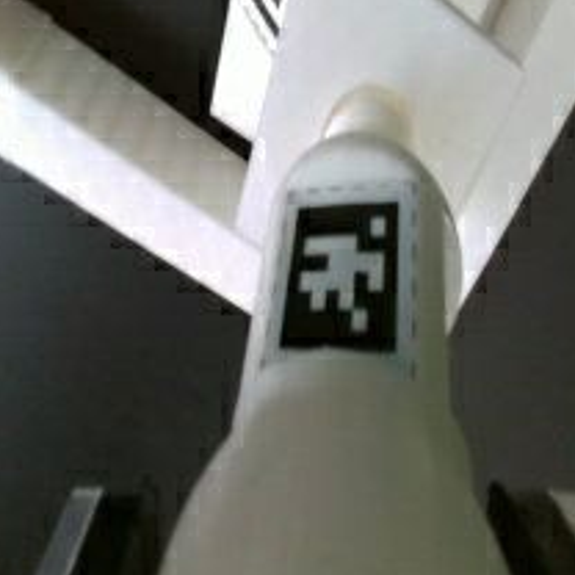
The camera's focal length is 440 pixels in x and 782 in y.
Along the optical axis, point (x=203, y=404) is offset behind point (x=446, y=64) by 14.6 cm.
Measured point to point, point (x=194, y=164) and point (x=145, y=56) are 3.5 cm apart.
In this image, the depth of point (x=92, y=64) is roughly 17.8 cm.
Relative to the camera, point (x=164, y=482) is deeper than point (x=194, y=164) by 11.7 cm.
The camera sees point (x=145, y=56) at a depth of 18.2 cm.
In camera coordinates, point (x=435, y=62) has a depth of 11.3 cm.
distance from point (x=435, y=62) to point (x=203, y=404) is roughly 18.5 cm
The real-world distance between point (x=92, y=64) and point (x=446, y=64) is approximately 13.7 cm.
